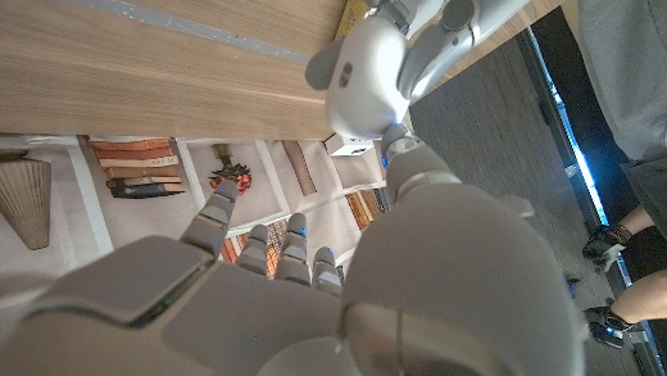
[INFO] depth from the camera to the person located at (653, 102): 1.2 meters.
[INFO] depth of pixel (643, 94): 1.2 meters.
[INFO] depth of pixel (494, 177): 1.7 meters.
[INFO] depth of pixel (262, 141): 0.7 meters.
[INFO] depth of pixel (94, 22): 0.3 meters.
